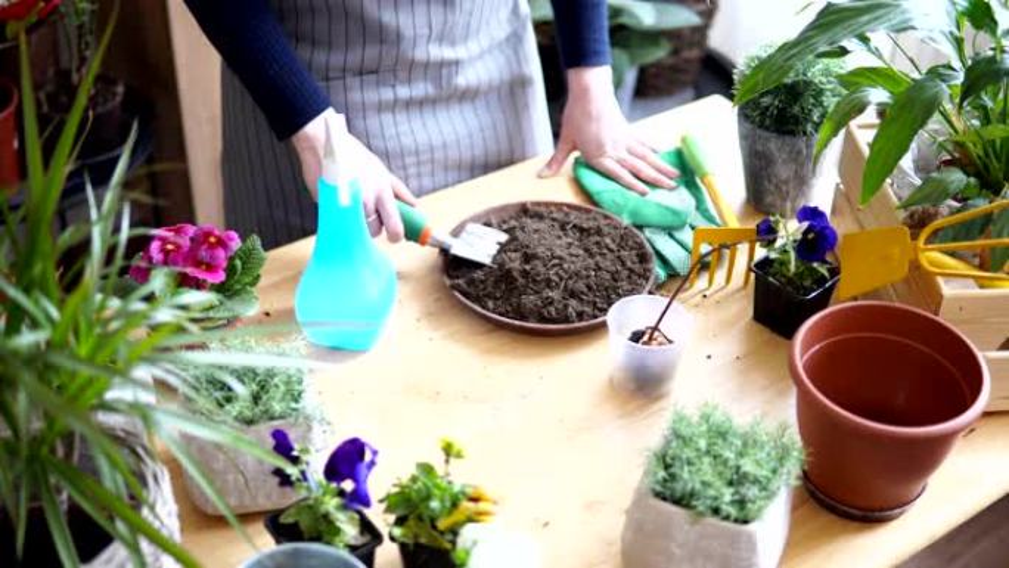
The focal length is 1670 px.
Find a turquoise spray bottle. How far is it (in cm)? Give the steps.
Pixel: (342, 267)
Opposite edges: (328, 123), (348, 350)
Size in pixels = √((348 − 328)² + (350 − 123)²) = 228 px
Real size ≈ 22.9 cm
Depth = focal length × real size ÷ size in pixels = 1670 × 22.9 ÷ 228 = 167.7 cm
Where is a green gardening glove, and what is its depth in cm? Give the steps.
Pixel: (655, 211)
Opposite edges: (576, 163), (692, 233)
Size in pixels = √((692 − 576)² + (233 − 163)²) = 135 px
Real size ≈ 15.3 cm
Depth = focal length × real size ÷ size in pixels = 1670 × 15.3 ÷ 135 = 189.3 cm
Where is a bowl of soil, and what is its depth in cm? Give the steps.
Pixel: (552, 267)
Opposite edges: (446, 279), (654, 257)
Size in pixels = √((654 − 446)² + (279 − 257)²) = 209 px
Real size ≈ 22.3 cm
Depth = focal length × real size ÷ size in pixels = 1670 × 22.3 ÷ 209 = 178.2 cm
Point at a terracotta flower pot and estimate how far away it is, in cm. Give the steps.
Pixel: (881, 403)
Opposite edges: (850, 517), (907, 307)
Size in pixels = √((907 − 850)² + (517 − 307)²) = 218 px
Real size ≈ 20.1 cm
Depth = focal length × real size ÷ size in pixels = 1670 × 20.1 ÷ 218 = 154.0 cm
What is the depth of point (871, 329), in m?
1.58
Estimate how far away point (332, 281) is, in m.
1.68
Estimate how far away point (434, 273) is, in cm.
181.9
